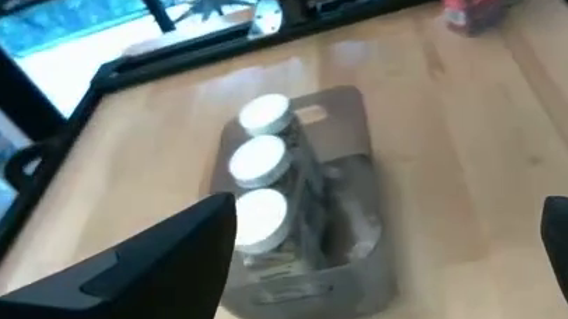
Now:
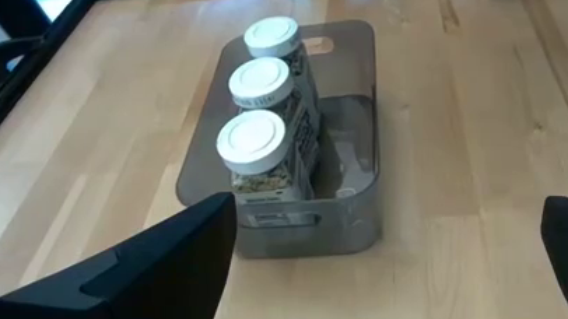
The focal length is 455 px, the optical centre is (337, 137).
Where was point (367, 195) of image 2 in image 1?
[376, 255]
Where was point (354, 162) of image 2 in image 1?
[363, 221]
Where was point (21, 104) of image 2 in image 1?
[41, 205]
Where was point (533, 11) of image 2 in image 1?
[514, 48]
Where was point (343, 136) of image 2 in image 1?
[349, 195]
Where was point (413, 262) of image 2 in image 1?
[431, 316]
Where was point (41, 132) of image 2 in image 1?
[61, 230]
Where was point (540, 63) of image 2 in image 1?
[528, 98]
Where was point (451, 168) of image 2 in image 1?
[456, 215]
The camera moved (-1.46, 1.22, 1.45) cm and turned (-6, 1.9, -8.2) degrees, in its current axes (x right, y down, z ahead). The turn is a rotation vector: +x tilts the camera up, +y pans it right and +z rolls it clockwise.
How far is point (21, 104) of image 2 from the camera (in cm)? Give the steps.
In image 1: (41, 205)
Lens distortion: small
Without the rotation = (41, 205) rotated by (6, -1.9, 8.2) degrees = (17, 113)
Parallax in y = 113 - 104 = 9 px, too small to triangulate
Depth ≈ 55.2 cm
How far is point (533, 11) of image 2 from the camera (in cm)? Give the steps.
In image 1: (514, 48)
Lens distortion: small
Without the rotation = (514, 48) rotated by (6, -1.9, 8.2) degrees = (515, 25)
Parallax in x = 515 - 533 = -18 px
Pixels from centre = 515 - 337 = 178 px
Depth = (focal length × move right - pixels from centre × move ahead) / parallax = (455 × (-1.46) - 178 × 1.45) / (-18) = (-664.3 - 258.1) / (-18) = -922.4 / (-18) = 51.2 cm
